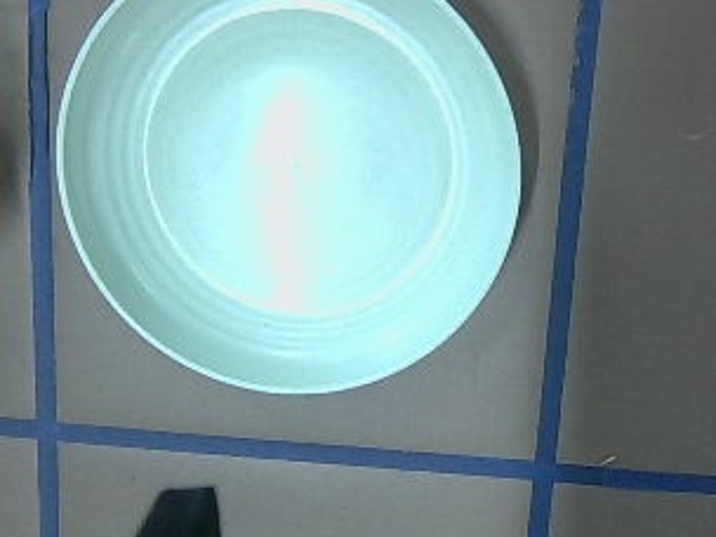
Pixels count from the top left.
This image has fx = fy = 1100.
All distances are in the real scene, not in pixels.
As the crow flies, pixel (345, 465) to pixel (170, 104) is 18.7 centimeters.
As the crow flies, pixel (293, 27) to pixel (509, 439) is 21.3 centimeters.
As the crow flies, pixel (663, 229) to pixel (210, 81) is 20.8 centimeters.
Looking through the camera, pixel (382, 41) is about 46.6 centimeters away.
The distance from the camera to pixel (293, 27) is 47.1 centimeters.
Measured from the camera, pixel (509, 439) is 51.6 centimeters away.
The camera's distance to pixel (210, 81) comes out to 48.3 centimeters.
